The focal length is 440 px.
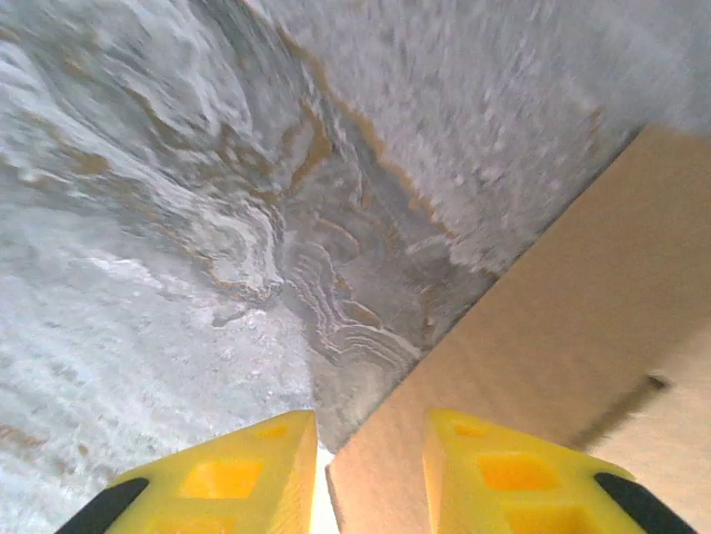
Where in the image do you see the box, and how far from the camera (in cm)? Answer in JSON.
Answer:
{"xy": [556, 334], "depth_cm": 11.6}

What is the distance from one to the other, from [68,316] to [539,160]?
132mm

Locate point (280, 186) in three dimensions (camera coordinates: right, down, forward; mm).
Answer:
(-20, -20, 107)

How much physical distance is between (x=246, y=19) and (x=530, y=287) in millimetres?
102

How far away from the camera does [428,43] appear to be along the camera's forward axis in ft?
0.321

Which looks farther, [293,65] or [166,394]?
[166,394]

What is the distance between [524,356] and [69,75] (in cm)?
12.5

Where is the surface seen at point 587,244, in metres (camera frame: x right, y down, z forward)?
(0.064, -0.007, 0.122)

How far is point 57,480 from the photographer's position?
0.455 ft

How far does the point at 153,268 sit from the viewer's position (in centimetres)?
11.0

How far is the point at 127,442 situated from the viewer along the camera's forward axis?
0.138 m

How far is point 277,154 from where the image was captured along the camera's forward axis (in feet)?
0.336

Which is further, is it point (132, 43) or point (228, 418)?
point (228, 418)

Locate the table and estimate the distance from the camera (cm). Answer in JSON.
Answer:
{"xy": [222, 223], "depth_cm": 10.8}

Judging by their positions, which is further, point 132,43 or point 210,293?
point 210,293

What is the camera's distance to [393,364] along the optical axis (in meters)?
0.150

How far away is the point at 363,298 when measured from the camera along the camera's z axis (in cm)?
13.2

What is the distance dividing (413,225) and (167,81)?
6.9 cm

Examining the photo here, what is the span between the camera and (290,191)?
0.108 metres
